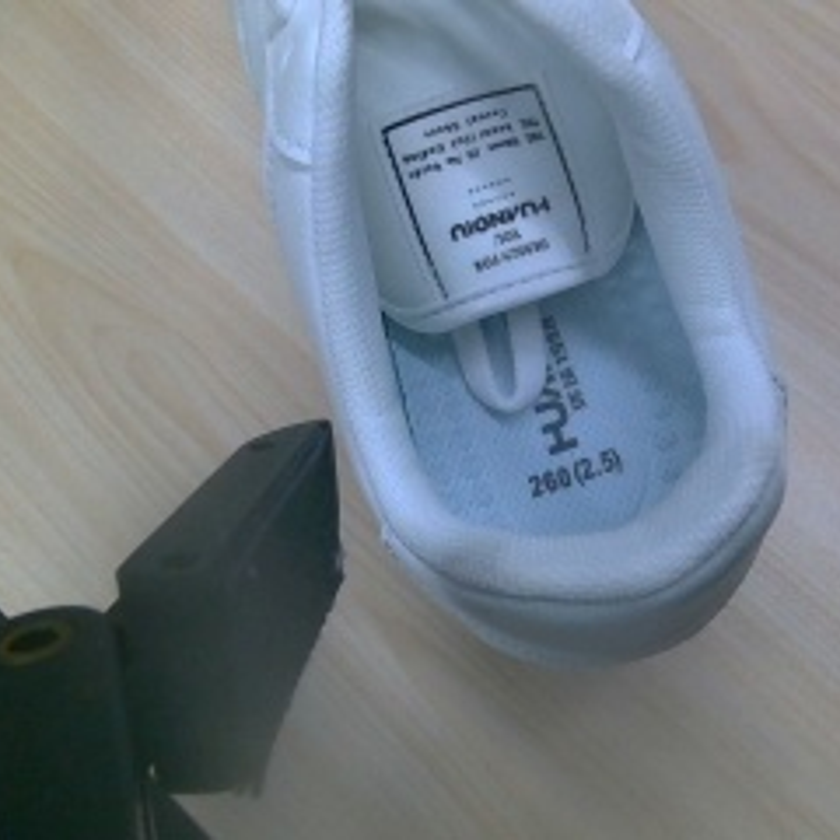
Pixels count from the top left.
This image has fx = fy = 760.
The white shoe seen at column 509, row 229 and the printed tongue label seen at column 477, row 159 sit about 0.016 m from each other.
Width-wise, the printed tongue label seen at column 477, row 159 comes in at 0.034 m.
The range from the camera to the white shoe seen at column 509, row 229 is 0.157 m.
